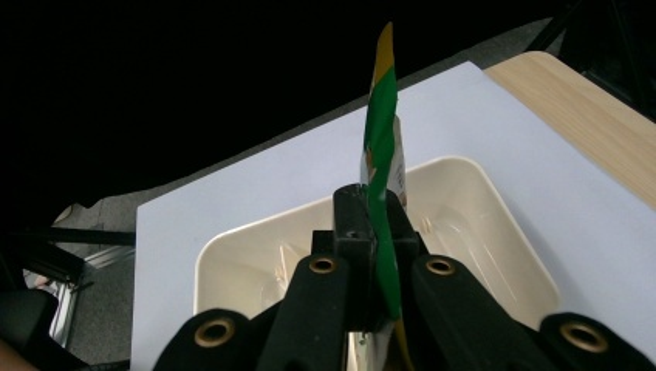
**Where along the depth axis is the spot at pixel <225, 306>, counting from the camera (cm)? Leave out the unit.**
28.0

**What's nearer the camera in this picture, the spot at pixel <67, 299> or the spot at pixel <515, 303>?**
spot at pixel <515, 303>

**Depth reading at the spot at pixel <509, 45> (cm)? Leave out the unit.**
140.0

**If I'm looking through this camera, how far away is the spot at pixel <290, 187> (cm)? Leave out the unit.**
41.0

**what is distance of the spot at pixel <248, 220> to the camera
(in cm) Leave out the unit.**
40.1

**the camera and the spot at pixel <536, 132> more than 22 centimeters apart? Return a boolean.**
True

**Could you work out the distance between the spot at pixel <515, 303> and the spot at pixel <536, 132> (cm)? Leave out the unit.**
19.9

